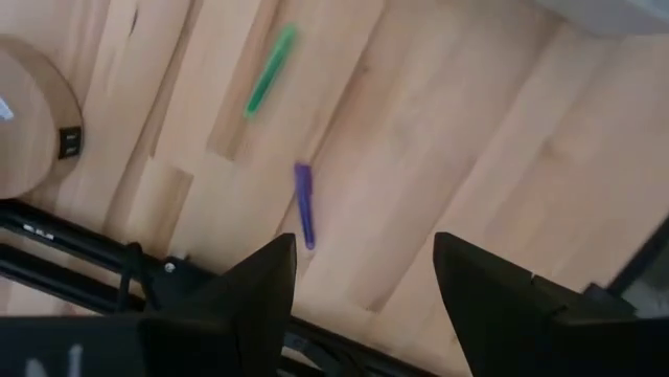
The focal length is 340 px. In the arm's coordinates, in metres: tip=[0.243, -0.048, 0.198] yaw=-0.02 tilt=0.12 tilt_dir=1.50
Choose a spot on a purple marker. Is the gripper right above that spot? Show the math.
Purple marker: at (304, 204)
Going straight down, the gripper lands at: (347, 160)
Gap right in the picture ~ -0.041 m
Gap up in the picture ~ -0.041 m
Picture right, in the arm's axes = (cos(yaw), sin(yaw)) = (cos(-0.02), sin(-0.02)) = (1.000, -0.020)
Picture up, in the arm's axes = (-sin(yaw), cos(yaw)) = (0.020, 1.000)
Move = gap right * picture right + gap up * picture up = -0.041 * (1.000, -0.020) + (-0.041) * (0.020, 1.000) = (-0.042, -0.040) m
Goal = tip + move = (0.243, -0.048) + (-0.042, -0.040) = (0.201, -0.088) m
Length of the move = sqrt((-0.042)**2 + (-0.040)**2) = 0.058 m
Lined up (within 0.02 m)? 0.058 >= 0.02, so no
